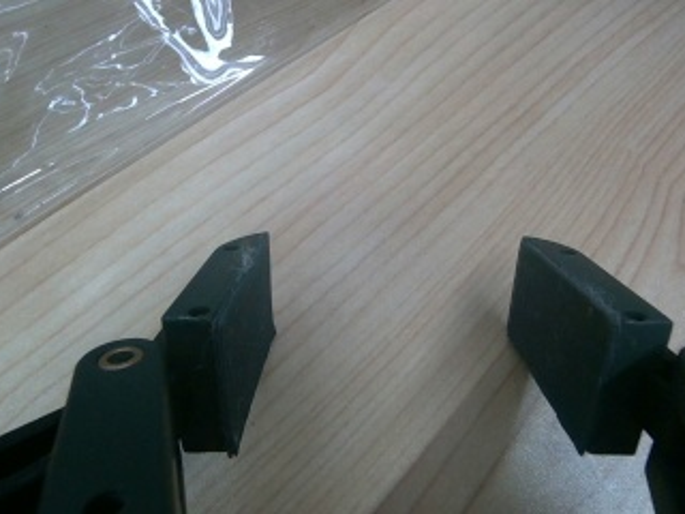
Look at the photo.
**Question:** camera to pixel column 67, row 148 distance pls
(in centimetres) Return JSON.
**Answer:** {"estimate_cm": 13.5}

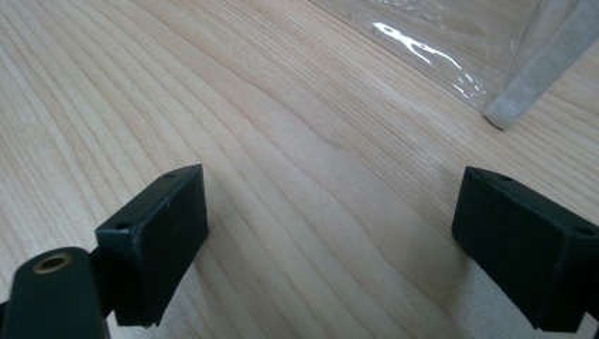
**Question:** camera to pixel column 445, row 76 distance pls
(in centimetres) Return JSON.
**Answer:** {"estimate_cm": 13.2}

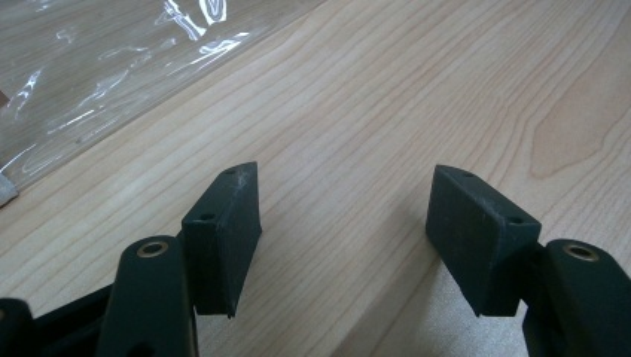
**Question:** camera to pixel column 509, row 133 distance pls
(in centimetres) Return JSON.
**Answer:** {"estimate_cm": 12.7}

